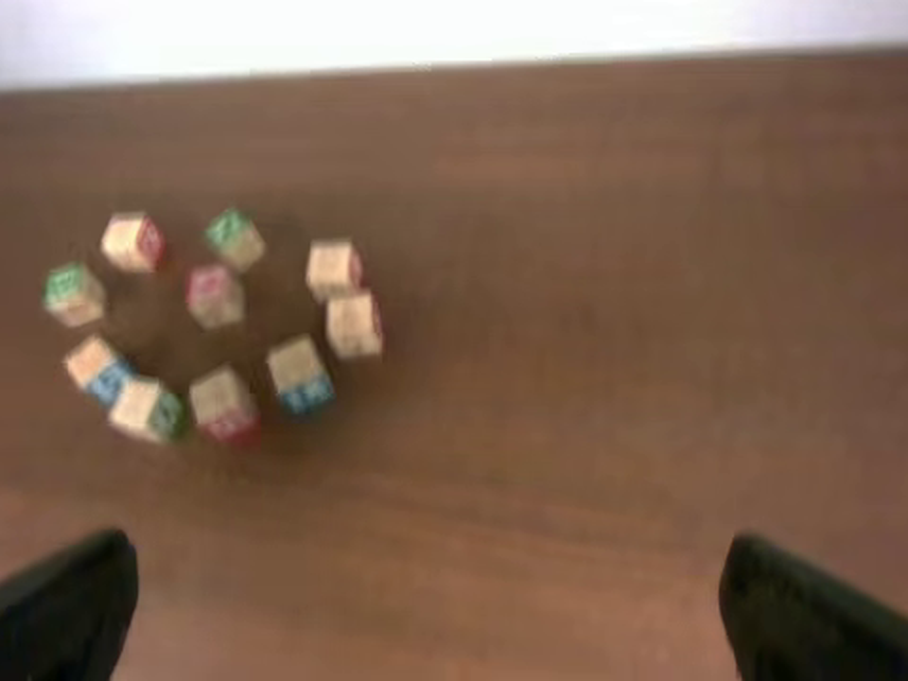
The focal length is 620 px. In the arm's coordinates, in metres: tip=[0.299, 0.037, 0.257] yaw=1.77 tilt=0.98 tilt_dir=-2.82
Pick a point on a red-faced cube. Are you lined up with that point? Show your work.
Red-faced cube: at (224, 403)
Going straight down, the gripper lands at: (515, 662)
Gap right in the image: about -0.176 m
Gap up in the image: about 0.147 m
Image right, in the arm's axes = (cos(yaw), sin(yaw)) = (cos(1.77), sin(1.77)) = (-0.198, 0.980)
Image up, in the arm's axes = (-sin(yaw), cos(yaw)) = (-0.980, -0.198)
Move = gap right * image right + gap up * image up = -0.176 * (-0.198, 0.980) + 0.147 * (-0.980, -0.198) = (-0.109, -0.202) m
Goal = tip + move = (0.299, 0.037) + (-0.109, -0.202) = (0.190, -0.165) m
Distance to move = sqrt((-0.109)^2 + (-0.202)^2) = 0.230 m
Lined up (within 0.02 m)? 0.230 >= 0.02, so no
